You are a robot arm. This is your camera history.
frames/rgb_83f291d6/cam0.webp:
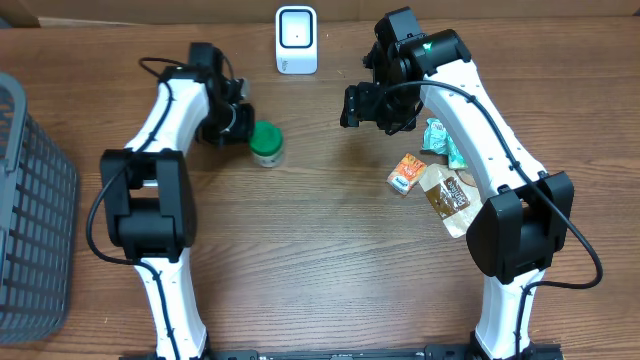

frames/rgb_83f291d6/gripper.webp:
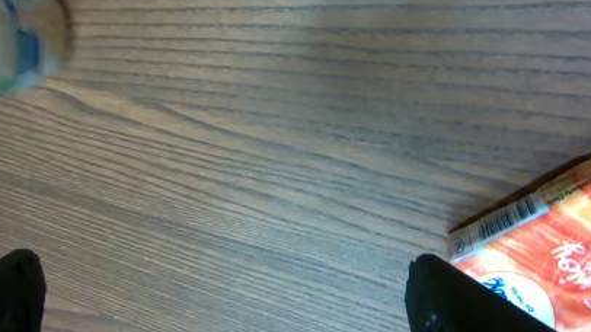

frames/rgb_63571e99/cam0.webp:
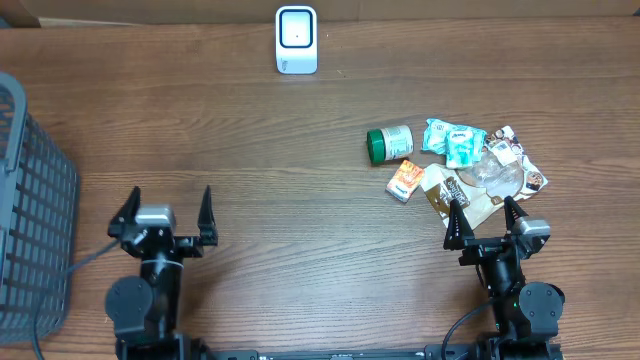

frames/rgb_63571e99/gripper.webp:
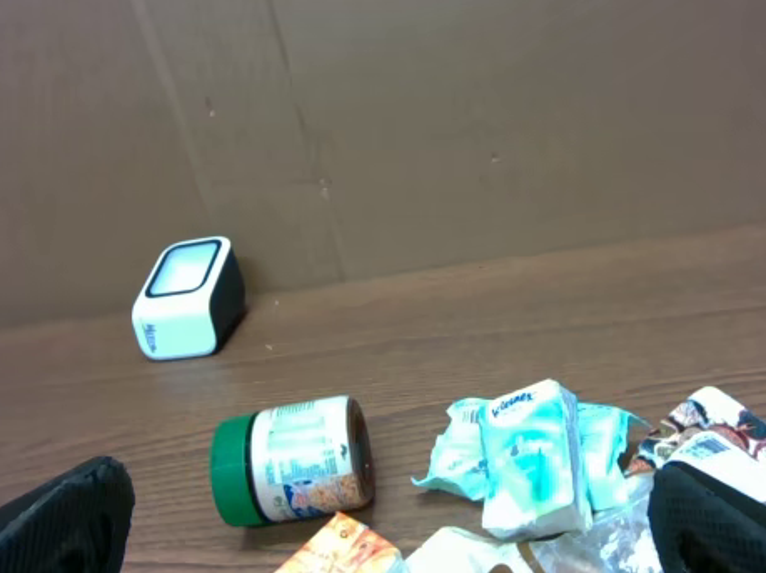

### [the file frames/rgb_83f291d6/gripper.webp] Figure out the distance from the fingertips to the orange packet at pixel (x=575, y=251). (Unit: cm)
16.3 centimetres.

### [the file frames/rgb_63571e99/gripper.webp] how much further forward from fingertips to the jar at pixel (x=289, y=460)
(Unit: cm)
16.1 centimetres.

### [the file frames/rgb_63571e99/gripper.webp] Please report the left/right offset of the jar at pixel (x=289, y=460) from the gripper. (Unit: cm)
Left by 5.9 centimetres.

